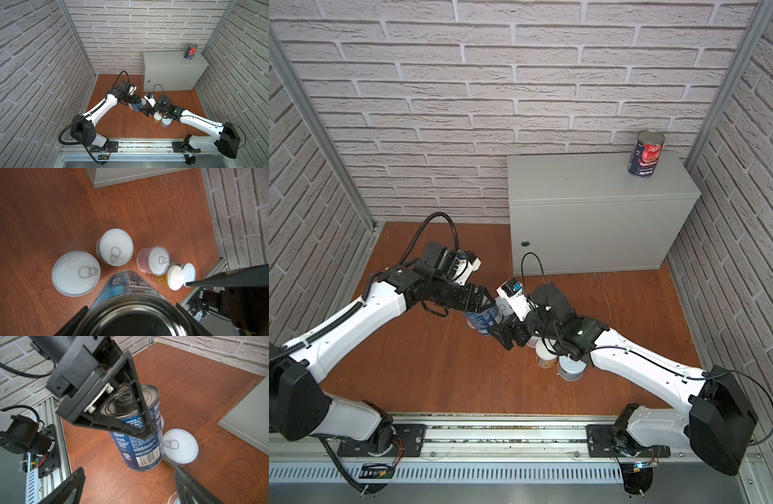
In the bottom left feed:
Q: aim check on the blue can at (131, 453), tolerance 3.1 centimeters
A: yep
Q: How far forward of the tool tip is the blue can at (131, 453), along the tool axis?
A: 0.035 meters
